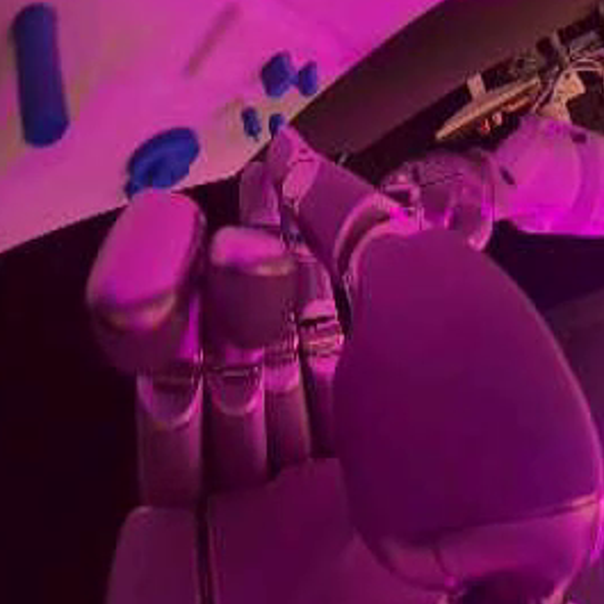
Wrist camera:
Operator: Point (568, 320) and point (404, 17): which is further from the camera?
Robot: point (568, 320)
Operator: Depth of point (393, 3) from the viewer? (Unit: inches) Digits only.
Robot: 7.1
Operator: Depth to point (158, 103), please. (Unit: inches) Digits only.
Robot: 6.8
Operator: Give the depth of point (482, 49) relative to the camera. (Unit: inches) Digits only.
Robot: 14.0
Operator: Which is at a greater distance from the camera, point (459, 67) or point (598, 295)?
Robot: point (598, 295)
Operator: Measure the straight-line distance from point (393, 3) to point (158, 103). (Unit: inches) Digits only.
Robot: 7.0
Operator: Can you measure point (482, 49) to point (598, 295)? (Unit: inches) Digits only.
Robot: 122.5
